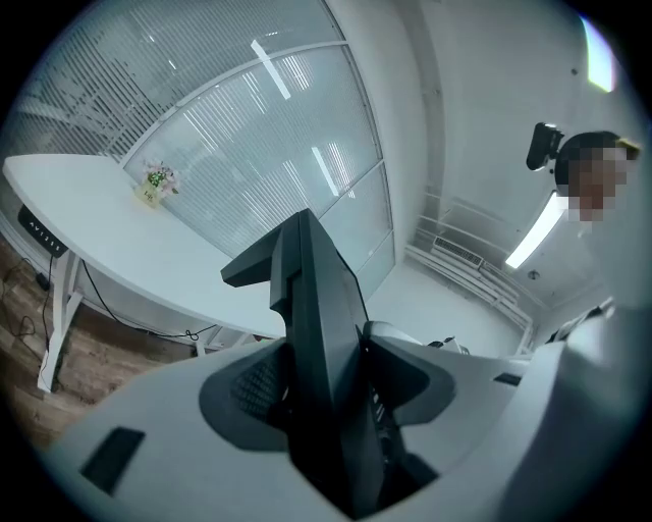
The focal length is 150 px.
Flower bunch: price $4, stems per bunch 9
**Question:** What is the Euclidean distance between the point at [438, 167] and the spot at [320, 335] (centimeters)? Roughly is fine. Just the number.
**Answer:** 283

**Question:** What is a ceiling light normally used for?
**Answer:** It is normally used to light up a room.

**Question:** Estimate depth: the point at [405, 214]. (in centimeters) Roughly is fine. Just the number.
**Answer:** 212

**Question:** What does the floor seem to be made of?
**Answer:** The floor seems to be made of wood or a wood-look material.

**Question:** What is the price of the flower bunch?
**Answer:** $4

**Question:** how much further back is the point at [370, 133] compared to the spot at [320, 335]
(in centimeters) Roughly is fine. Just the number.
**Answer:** 96

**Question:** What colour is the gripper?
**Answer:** Black or dark grey

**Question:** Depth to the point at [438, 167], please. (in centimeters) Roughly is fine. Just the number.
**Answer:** 180

